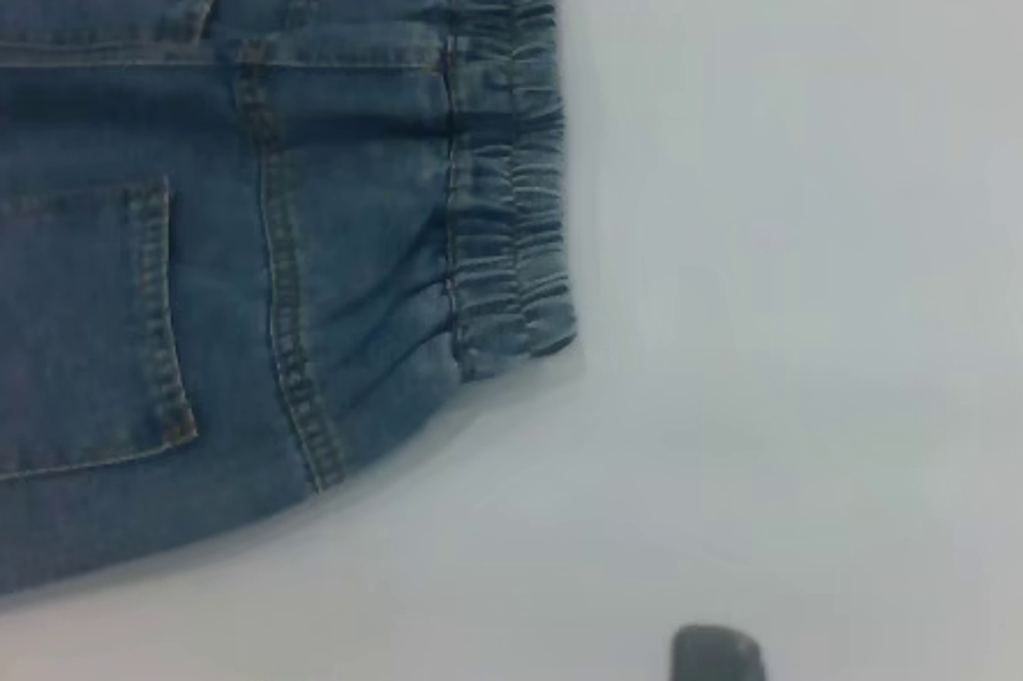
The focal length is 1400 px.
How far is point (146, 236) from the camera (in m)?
0.50
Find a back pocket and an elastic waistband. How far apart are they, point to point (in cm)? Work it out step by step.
Back pocket: at (21, 358), depth: about 47.1 cm
Elastic waistband: at (504, 208), depth: about 49.6 cm
Offset across the image: about 16.7 cm
Depth offset = 49.6 - 47.1 = 2.5 cm
Total distance = sqrt(offset across the image^2 + depth offset^2) = sqrt(16.7^2 + 2.5^2) = 16.9 cm
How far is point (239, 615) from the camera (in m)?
0.42
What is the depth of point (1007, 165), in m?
0.51
